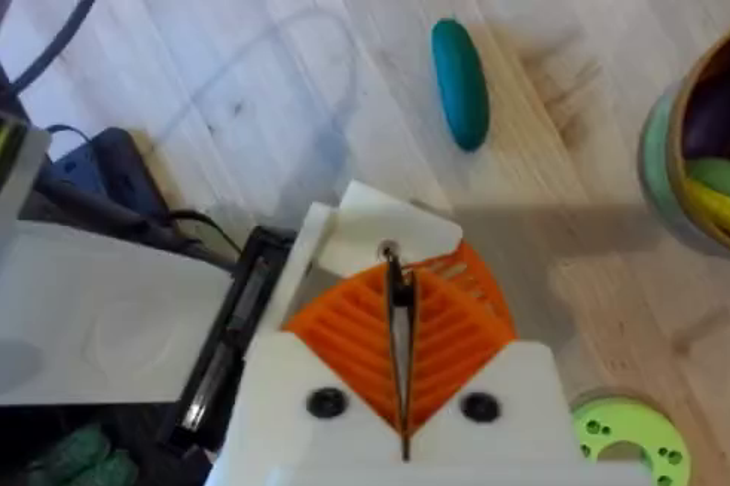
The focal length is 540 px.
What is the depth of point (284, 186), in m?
0.41
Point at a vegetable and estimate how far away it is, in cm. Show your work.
Location: (460, 82)
Edges: (437, 89), (485, 78)
Apparent span = sqrt((485 - 437)**2 + (89 - 78)**2) = 49 px
Actual span ~ 3.3 cm
Distance from the camera = focal length * actual span / apparent span = 540 * 3.3 / 49 = 36.4 cm
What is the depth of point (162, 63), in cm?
42.1
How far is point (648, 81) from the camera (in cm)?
37.3
